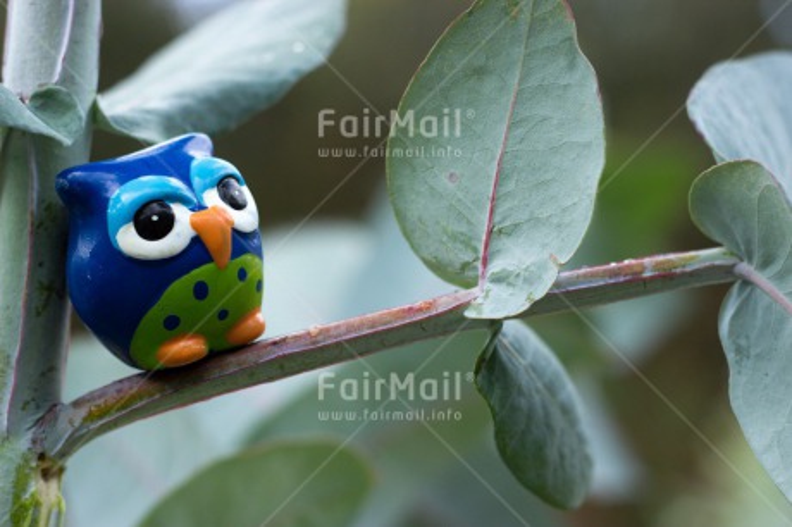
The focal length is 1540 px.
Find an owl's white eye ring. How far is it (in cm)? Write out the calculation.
Pixel: (155, 231)
Edge pixels: (119, 245), (188, 219)
Size in the image = √((188 − 119)² + (245 − 219)²) = 74 px
Actual size ≈ 1.0 cm
Depth = focal length × actual size / size in the image = 1540 × 1.0 / 74 = 20.8 cm
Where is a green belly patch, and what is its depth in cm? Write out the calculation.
Pixel: (200, 307)
Edge pixels: (131, 352), (262, 269)
Size in the image = √((262 − 131)² + (352 − 269)²) = 155 px
Actual size ≈ 2.2 cm
Depth = focal length × actual size / size in the image = 1540 × 2.2 / 155 = 21.9 cm
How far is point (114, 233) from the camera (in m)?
0.214
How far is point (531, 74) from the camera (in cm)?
20.7
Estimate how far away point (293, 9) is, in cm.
27.7
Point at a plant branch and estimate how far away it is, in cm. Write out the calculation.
Pixel: (355, 341)
Edge pixels: (40, 424), (727, 254)
Size in the image = √((727 − 40)² + (424 − 254)²) = 708 px
Actual size ≈ 9.5 cm
Depth = focal length × actual size / size in the image = 1540 × 9.5 / 708 = 20.7 cm
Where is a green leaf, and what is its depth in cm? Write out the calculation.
Pixel: (536, 417)
Edge pixels: (503, 328), (570, 507)
Size in the image = √((570 − 503)² + (507 − 328)²) = 191 px
Actual size ≈ 2.8 cm
Depth = focal length × actual size / size in the image = 1540 × 2.8 / 191 = 22.6 cm
